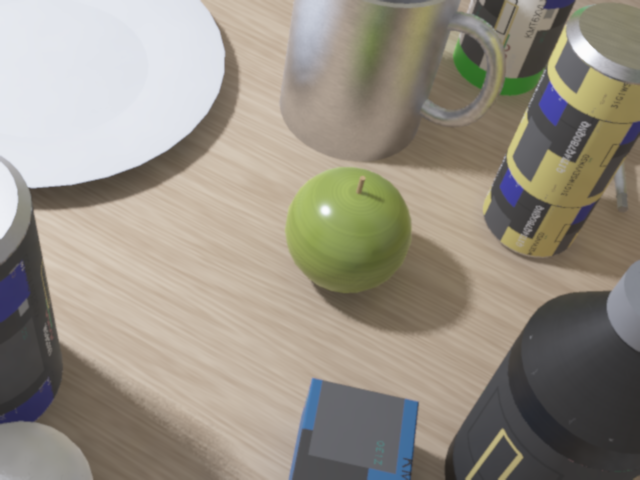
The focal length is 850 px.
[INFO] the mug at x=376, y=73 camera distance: 43.6 cm
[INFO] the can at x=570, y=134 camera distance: 39.1 cm
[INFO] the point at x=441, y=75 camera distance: 54.5 cm
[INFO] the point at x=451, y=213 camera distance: 47.6 cm
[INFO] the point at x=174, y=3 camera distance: 53.0 cm
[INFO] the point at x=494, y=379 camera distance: 33.1 cm
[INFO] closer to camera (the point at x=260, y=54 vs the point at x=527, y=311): the point at x=527, y=311
